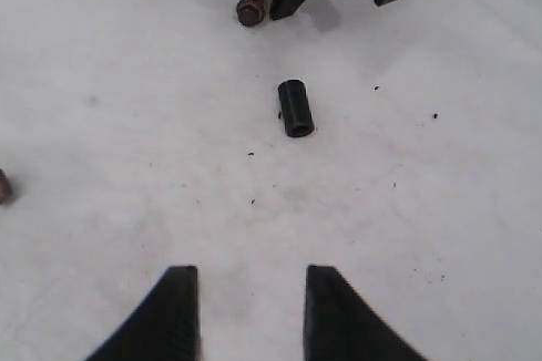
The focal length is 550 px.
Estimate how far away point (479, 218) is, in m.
0.34
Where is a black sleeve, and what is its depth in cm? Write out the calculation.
Location: (296, 110)
Endpoints: (288, 81), (301, 136)
Span in the image = √((301 - 288)² + (136 - 81)²) = 57 px
Actual span ≈ 3.6 cm
Distance = focal length · actual span / span in the image = 550 · 3.6 / 57 = 34.7 cm
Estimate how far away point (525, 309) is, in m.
0.32
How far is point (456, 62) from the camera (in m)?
0.40
